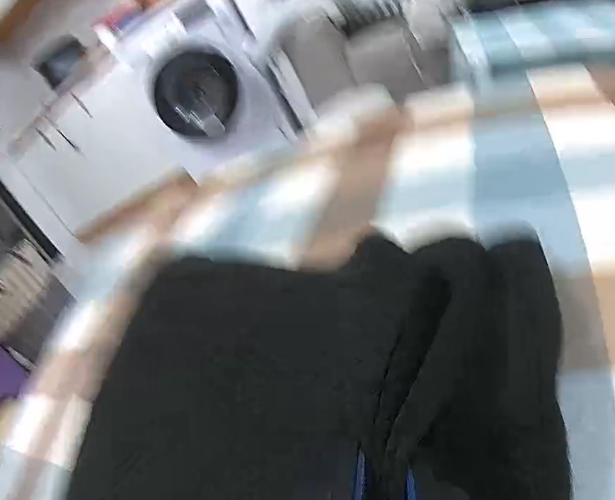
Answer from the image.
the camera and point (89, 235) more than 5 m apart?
no
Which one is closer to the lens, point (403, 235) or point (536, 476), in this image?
point (536, 476)
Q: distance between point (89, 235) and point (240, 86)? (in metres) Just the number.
1.9
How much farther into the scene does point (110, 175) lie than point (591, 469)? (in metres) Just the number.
2.7
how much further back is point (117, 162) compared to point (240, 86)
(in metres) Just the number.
0.6
